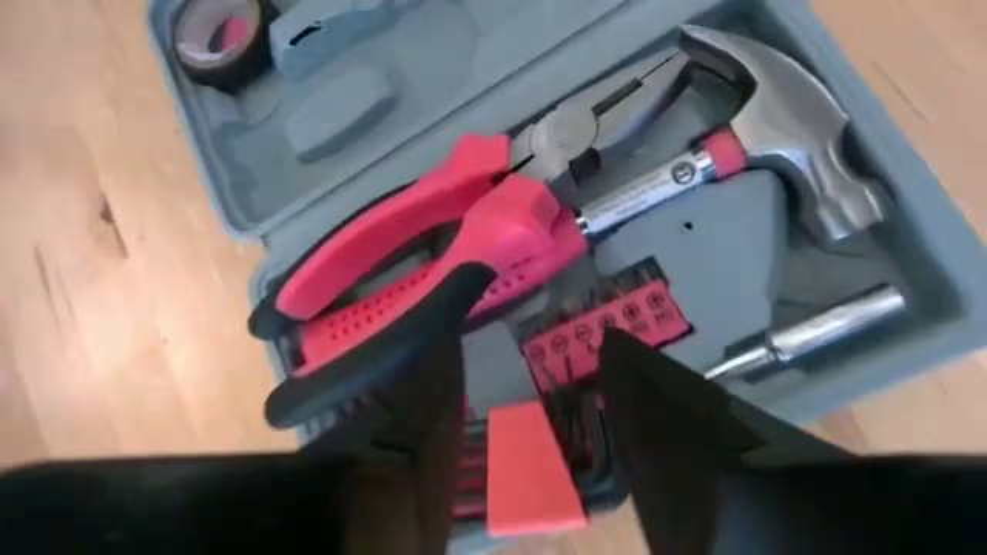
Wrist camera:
- Would the tape measure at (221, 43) be on the left or right hand side of a person facing the camera head-on? Format: JSON
- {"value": "right"}
- Turning the photo 90 degrees so its left edge becomes the bottom, would the tape measure be above or below the gripper? Format: JSON
- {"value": "below"}
